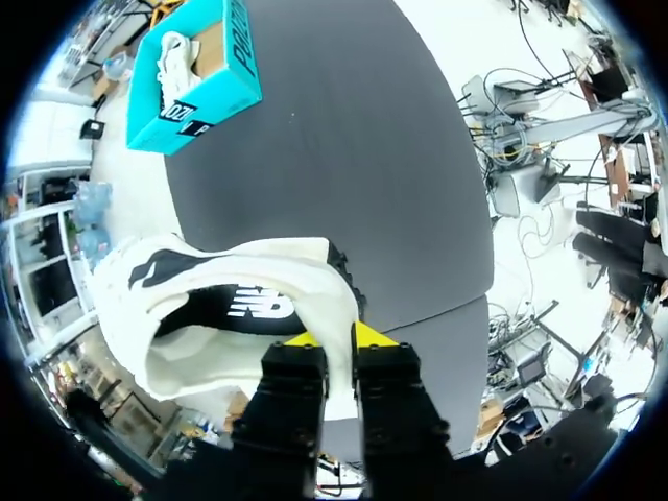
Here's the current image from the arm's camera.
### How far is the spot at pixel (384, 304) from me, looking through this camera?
About 18.2 inches.

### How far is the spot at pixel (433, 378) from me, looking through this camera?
About 20.3 inches.

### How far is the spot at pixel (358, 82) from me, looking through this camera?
About 14.2 inches.

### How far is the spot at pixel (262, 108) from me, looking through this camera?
About 15.0 inches.

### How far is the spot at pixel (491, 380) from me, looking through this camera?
About 51.0 inches.

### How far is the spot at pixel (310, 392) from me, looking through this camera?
About 2.6 inches.

